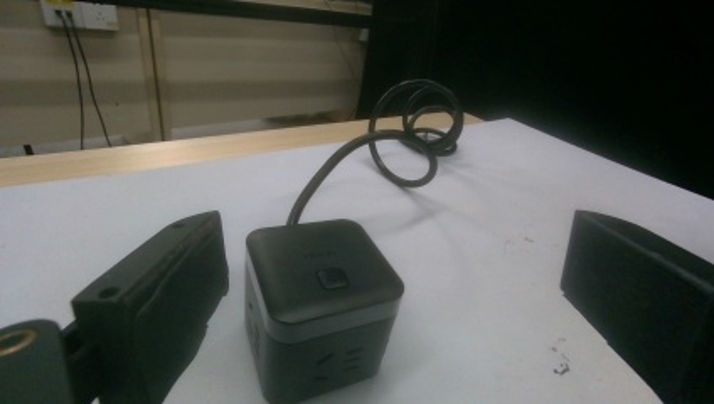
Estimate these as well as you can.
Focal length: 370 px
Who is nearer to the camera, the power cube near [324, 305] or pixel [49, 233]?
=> power cube near [324, 305]
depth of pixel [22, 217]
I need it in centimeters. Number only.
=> 23.6
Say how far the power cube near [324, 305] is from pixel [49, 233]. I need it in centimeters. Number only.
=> 20.2
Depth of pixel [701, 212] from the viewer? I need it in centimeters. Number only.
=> 42.3
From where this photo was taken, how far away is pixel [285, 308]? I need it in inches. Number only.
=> 5.4
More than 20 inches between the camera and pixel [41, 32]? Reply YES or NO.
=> YES
